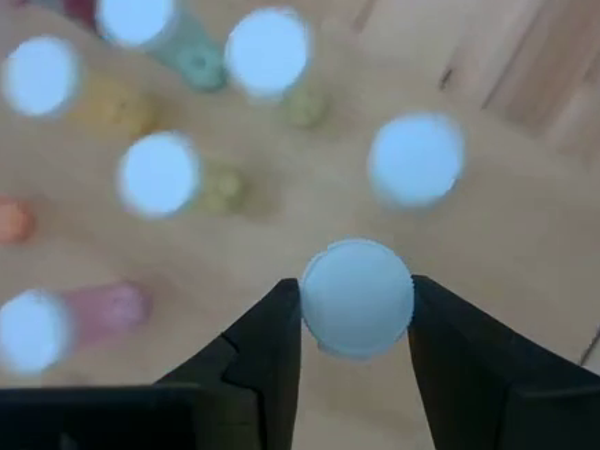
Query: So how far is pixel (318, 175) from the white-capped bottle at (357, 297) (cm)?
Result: 10.1 centimetres
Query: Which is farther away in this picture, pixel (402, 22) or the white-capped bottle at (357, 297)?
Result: pixel (402, 22)
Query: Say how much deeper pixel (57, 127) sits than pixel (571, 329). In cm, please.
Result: 4.6 centimetres
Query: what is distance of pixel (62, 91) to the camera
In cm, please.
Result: 14.8 centimetres
